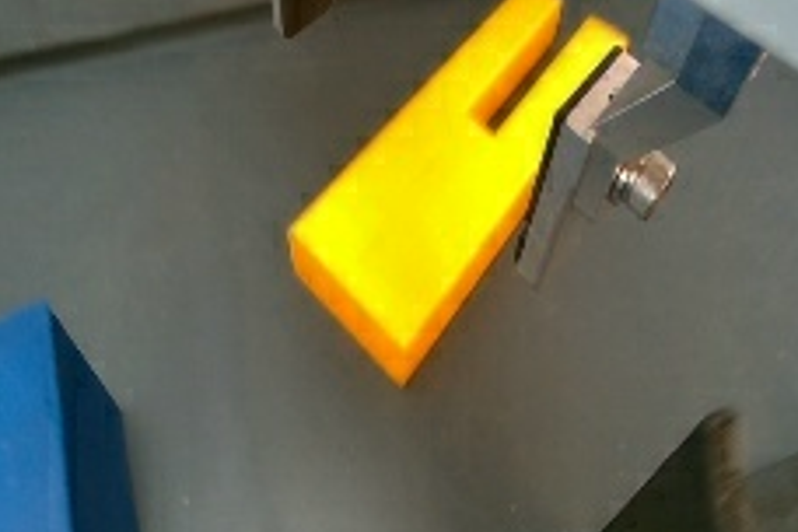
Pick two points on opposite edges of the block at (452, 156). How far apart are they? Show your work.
Actual size ≈ 15.2 cm
Edge pixels: (340, 317), (562, 2)
Apparent size = √((562 - 340)² + (317 - 2)²) = 385 px
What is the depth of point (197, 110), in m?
0.241
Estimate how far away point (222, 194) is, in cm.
21.8
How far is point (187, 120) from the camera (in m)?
0.238
